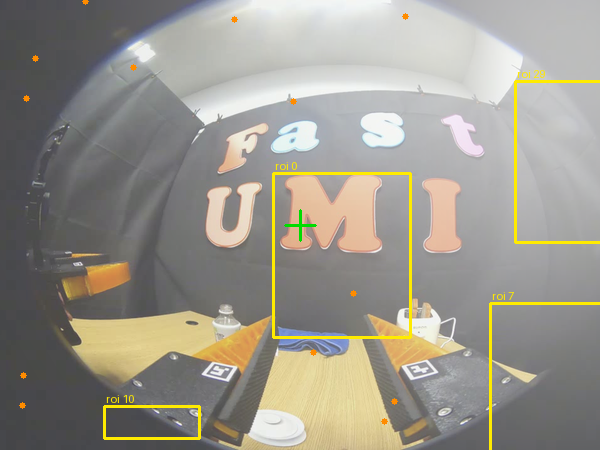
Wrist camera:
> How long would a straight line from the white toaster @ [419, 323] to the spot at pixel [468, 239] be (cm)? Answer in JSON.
{"answer_cm": 39.1}
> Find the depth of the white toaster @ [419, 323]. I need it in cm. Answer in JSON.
{"answer_cm": 36.3}
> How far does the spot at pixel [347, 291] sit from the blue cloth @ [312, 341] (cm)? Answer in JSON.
{"answer_cm": 23.1}
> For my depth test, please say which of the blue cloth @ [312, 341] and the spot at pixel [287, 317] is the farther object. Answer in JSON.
{"answer": "spot at pixel [287, 317]"}
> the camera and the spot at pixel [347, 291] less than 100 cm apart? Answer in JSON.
{"answer": true}
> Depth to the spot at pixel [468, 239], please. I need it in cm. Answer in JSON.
{"answer_cm": 50.4}
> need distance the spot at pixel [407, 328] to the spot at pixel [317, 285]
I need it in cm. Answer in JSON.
{"answer_cm": 36.1}
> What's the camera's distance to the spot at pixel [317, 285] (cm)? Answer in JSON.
{"answer_cm": 67.2}
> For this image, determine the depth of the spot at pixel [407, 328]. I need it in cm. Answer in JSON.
{"answer_cm": 37.7}
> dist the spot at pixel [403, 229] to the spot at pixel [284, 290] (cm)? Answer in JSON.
{"answer_cm": 49.5}
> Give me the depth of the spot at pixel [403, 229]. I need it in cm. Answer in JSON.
{"answer_cm": 61.0}
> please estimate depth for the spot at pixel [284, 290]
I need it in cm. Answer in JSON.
{"answer_cm": 70.2}
